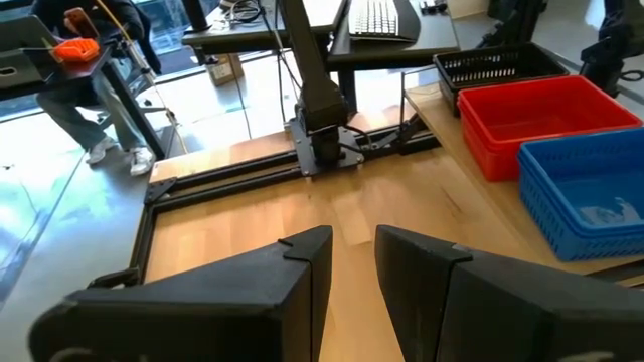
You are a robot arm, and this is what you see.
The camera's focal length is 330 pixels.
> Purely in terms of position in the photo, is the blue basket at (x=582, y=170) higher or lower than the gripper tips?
higher
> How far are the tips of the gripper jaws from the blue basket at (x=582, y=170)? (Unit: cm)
38.3 cm
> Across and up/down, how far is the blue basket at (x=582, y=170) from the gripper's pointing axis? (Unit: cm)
28.1 cm right, 5.6 cm down
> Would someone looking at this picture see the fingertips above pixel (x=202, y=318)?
yes
